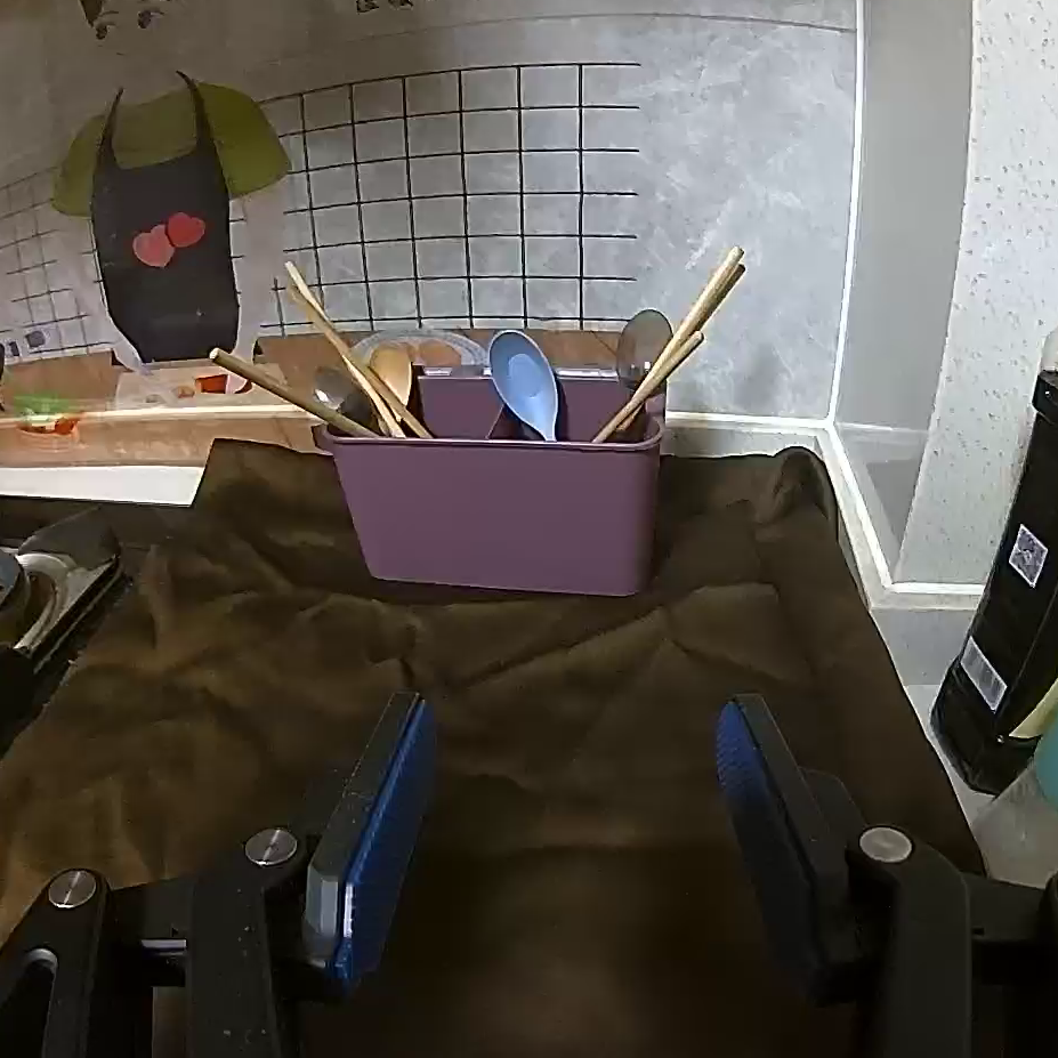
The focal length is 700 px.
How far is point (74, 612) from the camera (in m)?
0.392
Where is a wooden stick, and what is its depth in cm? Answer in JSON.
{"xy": [348, 427], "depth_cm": 38.5}
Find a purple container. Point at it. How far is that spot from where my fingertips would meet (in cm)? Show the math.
Where the fingertips would meet: at (582, 723), depth ≈ 12.9 cm
Purple container: at (475, 503), depth ≈ 38.8 cm
Forward = object depth - fingertip depth = 38.8 - 12.9 = 25.9 cm
Right of the fingertips ≈ -5.8 cm
Down from the fingertips ≈ -5.1 cm
Straight-line distance = √(forward² + right² + down²) = √(25.9² + (-5.8)² + (-5.1)²) = 27.0 cm
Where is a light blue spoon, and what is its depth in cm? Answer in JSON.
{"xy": [519, 370], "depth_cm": 40.8}
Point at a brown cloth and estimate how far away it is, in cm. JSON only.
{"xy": [576, 1044], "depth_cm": 19.9}
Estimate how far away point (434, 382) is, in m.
0.431
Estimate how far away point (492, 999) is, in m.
0.215
